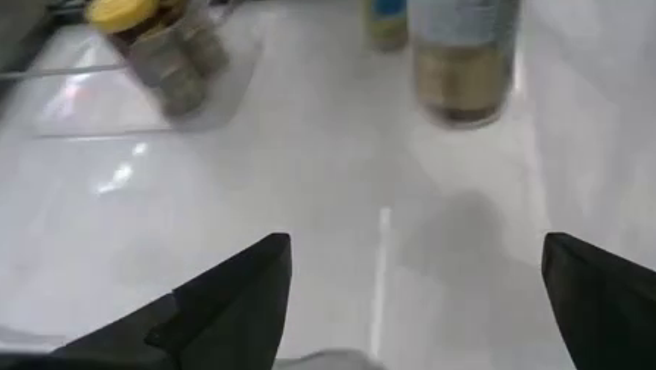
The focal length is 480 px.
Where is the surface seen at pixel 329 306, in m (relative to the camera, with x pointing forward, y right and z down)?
(0.306, 0.002, 0.077)

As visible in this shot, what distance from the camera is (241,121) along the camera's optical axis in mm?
430

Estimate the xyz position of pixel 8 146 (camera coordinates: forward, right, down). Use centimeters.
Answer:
(48.9, -30.8, -3.8)

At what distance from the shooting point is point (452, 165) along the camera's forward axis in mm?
346

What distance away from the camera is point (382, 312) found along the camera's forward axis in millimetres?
295

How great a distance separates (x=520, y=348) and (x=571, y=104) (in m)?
0.195

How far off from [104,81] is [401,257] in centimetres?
38.0

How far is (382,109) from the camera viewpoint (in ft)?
1.298

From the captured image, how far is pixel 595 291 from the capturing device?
8.1cm

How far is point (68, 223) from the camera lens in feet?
1.334

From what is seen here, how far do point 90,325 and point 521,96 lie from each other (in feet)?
1.180

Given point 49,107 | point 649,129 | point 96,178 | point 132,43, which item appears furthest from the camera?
point 49,107

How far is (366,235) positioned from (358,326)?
6.4 centimetres

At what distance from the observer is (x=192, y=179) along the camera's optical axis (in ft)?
1.316

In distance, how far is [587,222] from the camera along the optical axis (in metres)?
0.293

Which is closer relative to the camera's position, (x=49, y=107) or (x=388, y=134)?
(x=388, y=134)

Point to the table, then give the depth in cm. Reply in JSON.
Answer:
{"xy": [467, 179], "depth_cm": 33.5}

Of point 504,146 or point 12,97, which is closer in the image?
point 504,146
